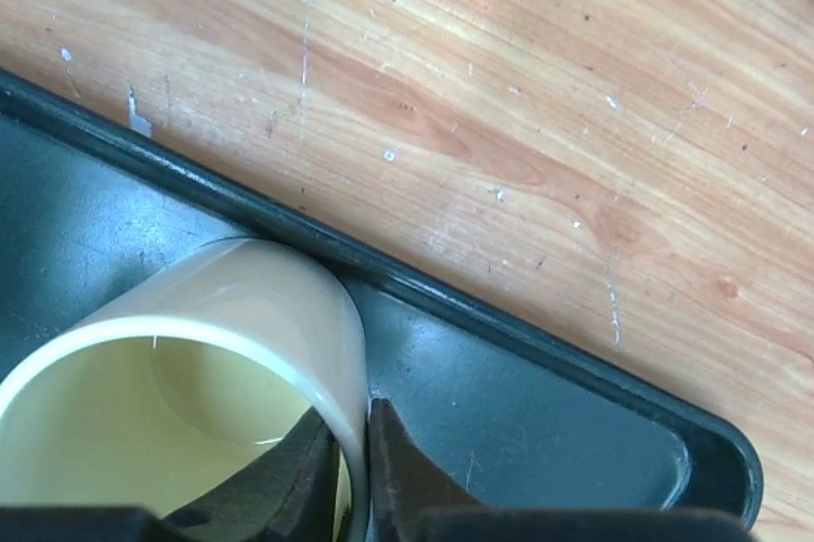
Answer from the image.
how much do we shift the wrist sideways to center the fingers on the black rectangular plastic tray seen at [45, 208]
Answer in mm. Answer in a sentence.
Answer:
The TCP must translate sideways to align with the black rectangular plastic tray seen at [45, 208], by 103 millimetres to the left.
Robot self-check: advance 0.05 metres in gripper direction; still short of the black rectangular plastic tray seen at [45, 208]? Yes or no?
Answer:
Yes.
